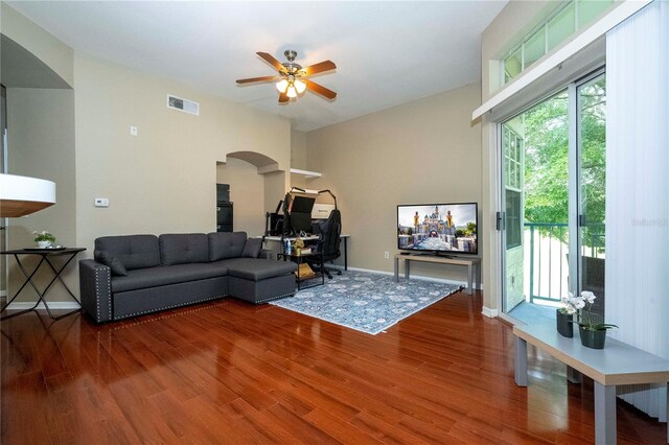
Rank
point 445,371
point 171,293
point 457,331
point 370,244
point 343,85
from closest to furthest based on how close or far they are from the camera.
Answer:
point 445,371
point 457,331
point 171,293
point 343,85
point 370,244

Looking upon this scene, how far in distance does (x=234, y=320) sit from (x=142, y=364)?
3.33ft

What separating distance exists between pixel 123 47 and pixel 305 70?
2253 mm

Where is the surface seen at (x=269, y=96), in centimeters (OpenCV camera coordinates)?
(-109, -210, 486)

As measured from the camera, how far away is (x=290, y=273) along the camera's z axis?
155 inches

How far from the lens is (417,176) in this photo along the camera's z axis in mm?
5109

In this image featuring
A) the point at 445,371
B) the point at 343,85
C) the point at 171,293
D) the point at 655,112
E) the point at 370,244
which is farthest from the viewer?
the point at 370,244

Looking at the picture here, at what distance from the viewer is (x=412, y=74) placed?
13.7 feet

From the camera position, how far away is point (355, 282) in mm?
4812

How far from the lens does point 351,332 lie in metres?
2.72

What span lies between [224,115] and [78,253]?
286 centimetres

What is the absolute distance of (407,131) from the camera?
206 inches

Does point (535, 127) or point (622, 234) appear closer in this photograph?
point (622, 234)

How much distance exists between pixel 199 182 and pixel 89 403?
3.45 metres

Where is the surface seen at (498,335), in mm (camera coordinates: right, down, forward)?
(1490, 1033, 2650)

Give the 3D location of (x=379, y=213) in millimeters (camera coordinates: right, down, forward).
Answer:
(884, -173, 5660)

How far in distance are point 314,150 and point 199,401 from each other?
587 centimetres

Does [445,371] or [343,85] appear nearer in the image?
[445,371]

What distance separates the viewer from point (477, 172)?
174 inches

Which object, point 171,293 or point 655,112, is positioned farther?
point 171,293

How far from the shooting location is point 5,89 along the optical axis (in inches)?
136

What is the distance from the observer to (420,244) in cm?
474

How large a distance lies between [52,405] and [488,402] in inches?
97.9
